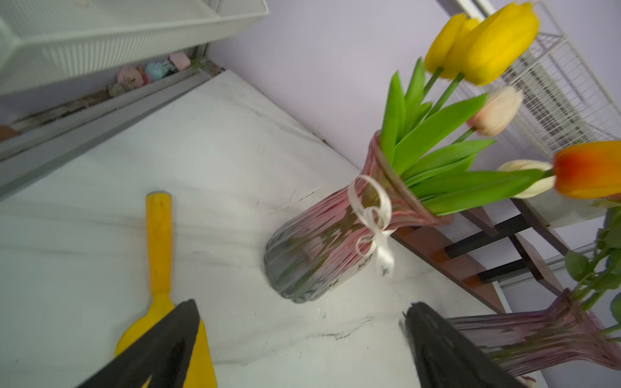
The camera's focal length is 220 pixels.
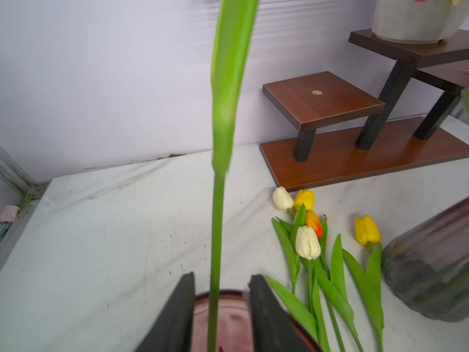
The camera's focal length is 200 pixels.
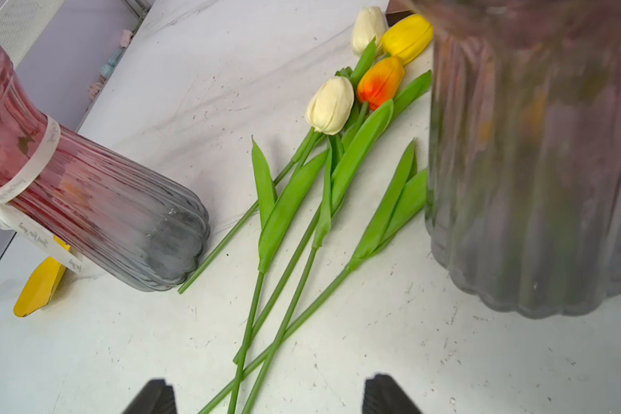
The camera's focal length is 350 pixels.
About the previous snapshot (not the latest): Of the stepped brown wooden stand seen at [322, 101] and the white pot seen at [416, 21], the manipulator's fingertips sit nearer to the stepped brown wooden stand.
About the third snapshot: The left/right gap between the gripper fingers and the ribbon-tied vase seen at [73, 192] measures 144 mm to the left.
